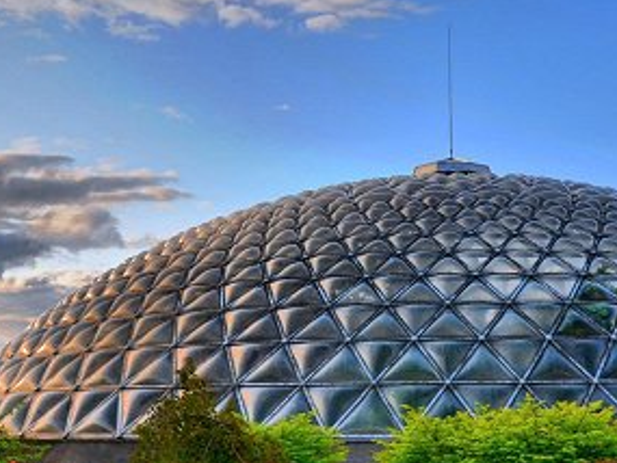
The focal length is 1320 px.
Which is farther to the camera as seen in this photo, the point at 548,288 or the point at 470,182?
the point at 470,182

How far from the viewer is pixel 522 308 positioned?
40403 mm

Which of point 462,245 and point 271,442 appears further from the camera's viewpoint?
point 462,245

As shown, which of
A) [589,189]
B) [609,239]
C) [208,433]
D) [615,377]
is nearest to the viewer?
[208,433]

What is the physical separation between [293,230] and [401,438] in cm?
1988

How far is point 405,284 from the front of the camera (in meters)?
41.8

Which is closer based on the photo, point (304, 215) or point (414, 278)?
point (414, 278)

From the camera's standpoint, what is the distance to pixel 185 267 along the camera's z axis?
154 feet

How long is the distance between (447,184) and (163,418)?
29.4m

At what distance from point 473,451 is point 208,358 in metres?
14.5

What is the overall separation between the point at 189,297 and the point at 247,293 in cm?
220

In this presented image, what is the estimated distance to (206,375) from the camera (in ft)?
129

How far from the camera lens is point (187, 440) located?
23.8 m

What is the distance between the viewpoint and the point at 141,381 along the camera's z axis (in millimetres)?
40145

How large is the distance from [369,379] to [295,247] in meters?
9.16

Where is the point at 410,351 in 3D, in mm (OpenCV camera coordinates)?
(2996, 3528, 38722)

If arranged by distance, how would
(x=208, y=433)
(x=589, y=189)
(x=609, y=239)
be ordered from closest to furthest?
(x=208, y=433) < (x=609, y=239) < (x=589, y=189)

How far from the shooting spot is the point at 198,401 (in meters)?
24.1

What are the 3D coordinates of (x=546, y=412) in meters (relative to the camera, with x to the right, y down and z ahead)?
(4.94, 3.74, 27.25)

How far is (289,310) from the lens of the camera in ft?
136

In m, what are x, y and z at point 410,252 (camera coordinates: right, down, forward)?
(3.40, 0.69, 43.88)

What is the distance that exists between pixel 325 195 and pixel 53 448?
1777cm

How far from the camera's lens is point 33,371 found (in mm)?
44433
